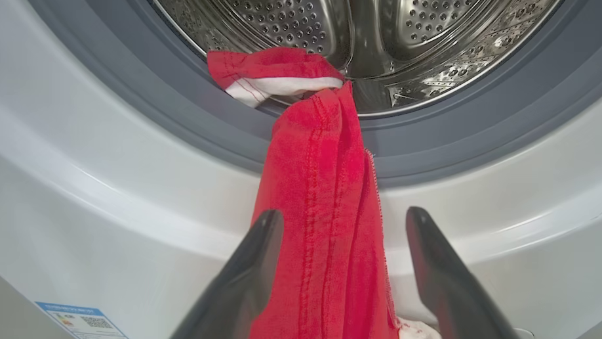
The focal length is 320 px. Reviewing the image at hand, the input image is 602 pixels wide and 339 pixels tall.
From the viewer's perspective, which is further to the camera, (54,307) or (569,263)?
(54,307)

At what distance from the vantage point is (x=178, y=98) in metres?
0.237

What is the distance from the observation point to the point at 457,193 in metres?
0.221

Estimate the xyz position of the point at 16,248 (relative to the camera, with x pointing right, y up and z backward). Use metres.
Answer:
(-0.238, -0.067, -0.286)

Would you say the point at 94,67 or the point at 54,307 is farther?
the point at 54,307

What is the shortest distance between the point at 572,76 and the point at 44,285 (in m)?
0.462

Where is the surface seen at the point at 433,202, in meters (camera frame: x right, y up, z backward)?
(0.099, -0.025, -0.227)

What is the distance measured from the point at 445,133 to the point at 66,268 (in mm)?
338

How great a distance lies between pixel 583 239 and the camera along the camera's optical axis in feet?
0.700

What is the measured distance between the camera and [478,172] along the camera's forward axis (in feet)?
0.681

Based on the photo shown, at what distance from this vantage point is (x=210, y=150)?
22.8 centimetres

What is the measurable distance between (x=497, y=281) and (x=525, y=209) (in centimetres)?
8.5

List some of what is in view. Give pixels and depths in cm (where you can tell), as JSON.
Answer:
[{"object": "perforated steel drum", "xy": [421, 9]}, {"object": "small blue label", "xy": [84, 324], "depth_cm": 38.2}]

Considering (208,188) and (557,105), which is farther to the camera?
(208,188)

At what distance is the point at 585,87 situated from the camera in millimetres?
160

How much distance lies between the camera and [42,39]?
0.186m

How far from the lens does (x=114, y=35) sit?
0.216m

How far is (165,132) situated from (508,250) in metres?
0.263
